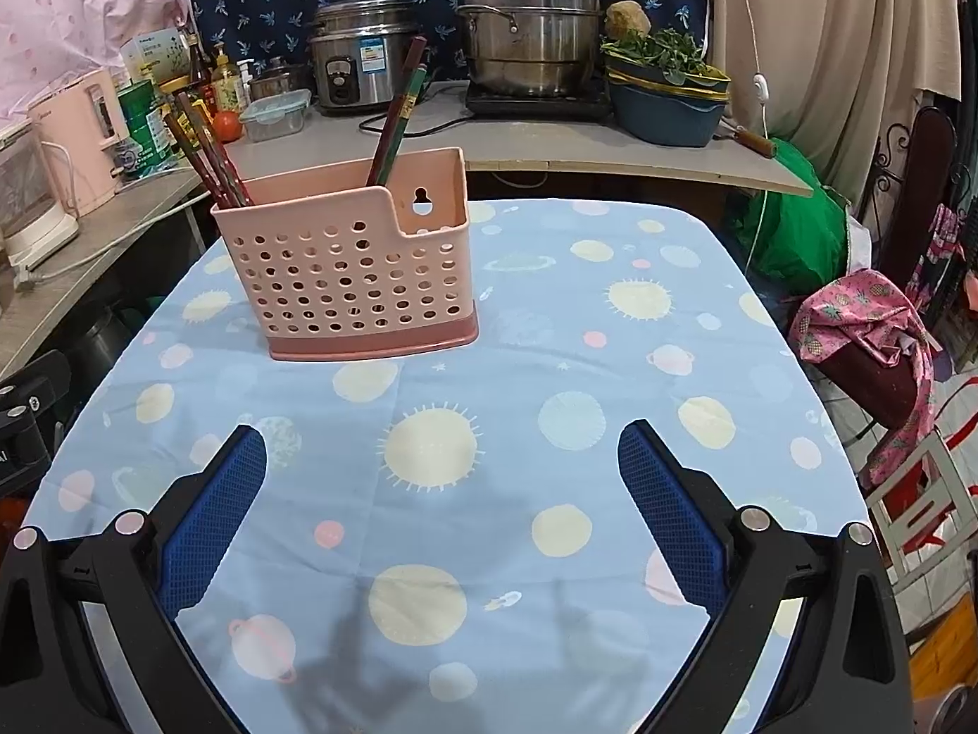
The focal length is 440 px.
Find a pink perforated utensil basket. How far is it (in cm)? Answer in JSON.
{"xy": [344, 268], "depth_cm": 30.5}
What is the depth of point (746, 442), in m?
0.24
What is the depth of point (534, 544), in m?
0.22
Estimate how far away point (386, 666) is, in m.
0.17
